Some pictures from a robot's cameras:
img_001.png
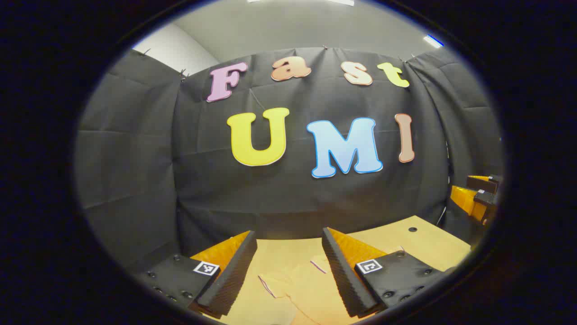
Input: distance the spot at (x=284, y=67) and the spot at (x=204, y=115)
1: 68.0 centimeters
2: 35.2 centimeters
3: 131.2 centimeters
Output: 2
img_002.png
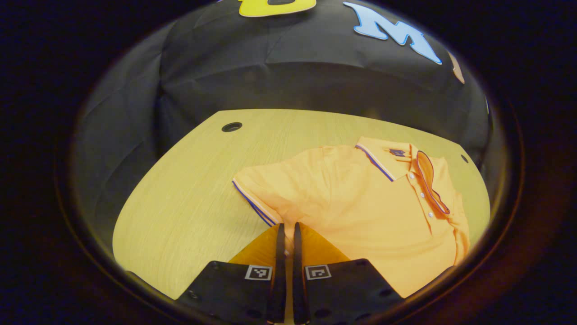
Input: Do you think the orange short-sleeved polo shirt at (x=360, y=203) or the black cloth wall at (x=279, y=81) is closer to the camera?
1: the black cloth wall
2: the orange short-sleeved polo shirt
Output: 2
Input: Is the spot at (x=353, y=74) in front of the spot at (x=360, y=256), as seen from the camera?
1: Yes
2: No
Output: 2
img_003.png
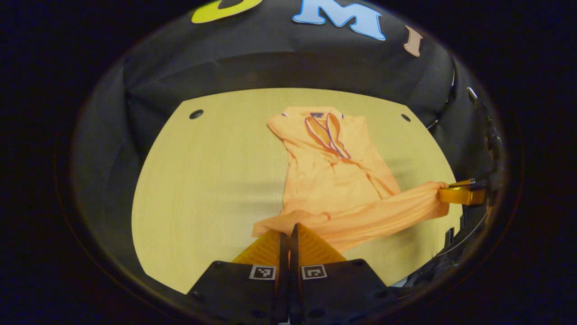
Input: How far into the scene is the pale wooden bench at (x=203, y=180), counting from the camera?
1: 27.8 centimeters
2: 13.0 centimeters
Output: 1
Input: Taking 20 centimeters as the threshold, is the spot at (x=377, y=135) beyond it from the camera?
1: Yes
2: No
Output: 1
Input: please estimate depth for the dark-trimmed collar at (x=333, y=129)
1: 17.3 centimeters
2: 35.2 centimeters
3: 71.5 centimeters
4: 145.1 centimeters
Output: 2
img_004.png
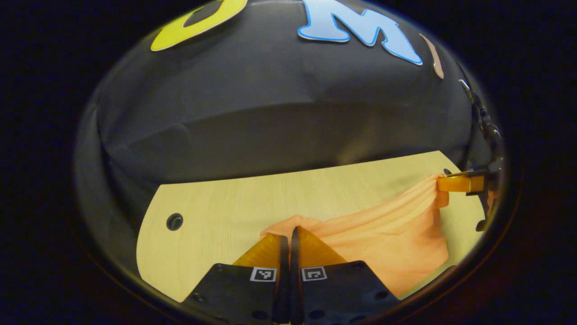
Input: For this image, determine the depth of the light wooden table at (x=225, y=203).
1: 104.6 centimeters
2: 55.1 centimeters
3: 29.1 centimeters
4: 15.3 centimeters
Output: 3
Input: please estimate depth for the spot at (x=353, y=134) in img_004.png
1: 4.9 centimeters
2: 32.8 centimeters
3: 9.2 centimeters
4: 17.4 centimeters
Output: 2
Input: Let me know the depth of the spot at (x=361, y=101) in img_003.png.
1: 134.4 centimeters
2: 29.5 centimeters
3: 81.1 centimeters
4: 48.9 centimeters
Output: 4
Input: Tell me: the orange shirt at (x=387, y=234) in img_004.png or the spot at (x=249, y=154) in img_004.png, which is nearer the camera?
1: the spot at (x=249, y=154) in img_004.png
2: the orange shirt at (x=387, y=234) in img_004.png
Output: 2
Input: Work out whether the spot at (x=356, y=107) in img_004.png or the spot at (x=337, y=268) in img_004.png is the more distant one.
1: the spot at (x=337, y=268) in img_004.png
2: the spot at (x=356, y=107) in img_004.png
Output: 2
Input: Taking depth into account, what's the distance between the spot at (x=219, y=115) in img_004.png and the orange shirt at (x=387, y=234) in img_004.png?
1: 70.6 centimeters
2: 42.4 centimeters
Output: 2
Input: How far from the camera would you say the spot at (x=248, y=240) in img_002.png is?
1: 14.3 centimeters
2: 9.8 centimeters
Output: 1
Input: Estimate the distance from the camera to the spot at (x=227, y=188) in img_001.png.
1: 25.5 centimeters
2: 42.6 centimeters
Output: 2
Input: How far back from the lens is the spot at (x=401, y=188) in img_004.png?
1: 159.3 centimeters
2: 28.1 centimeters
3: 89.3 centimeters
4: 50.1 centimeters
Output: 2
